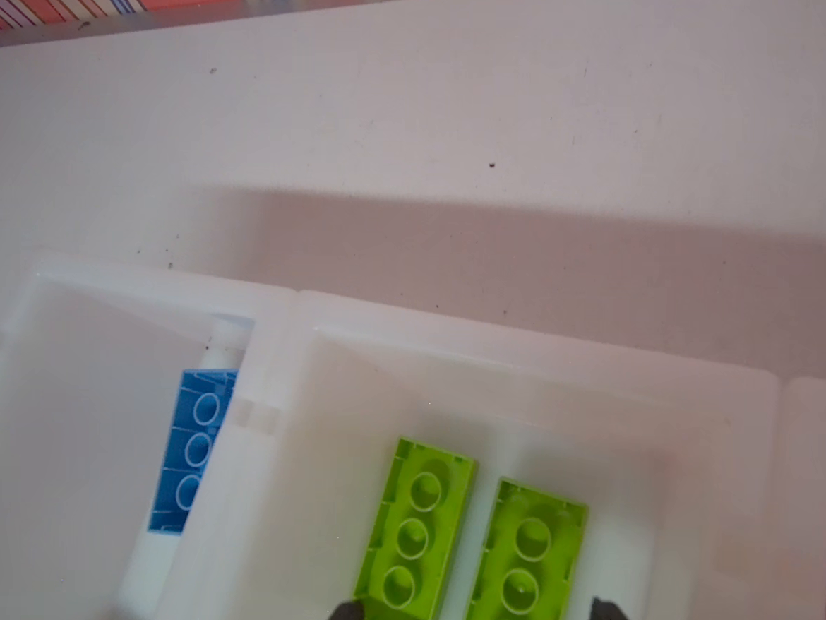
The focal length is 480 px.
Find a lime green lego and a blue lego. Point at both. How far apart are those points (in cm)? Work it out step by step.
Lime green lego: at (530, 550), depth ≈ 16.4 cm
Blue lego: at (206, 385), depth ≈ 20.9 cm
Difference in the image plane ≈ 14.5 cm
Depth difference = 20.9 − 16.4 = 4.5 cm
Total distance = √(difference in the image plane² + depth difference²) = √(14.5² + 4.5²) = 15.2 cm
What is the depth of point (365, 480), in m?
0.161
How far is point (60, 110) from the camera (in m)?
0.339
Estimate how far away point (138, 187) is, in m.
0.292
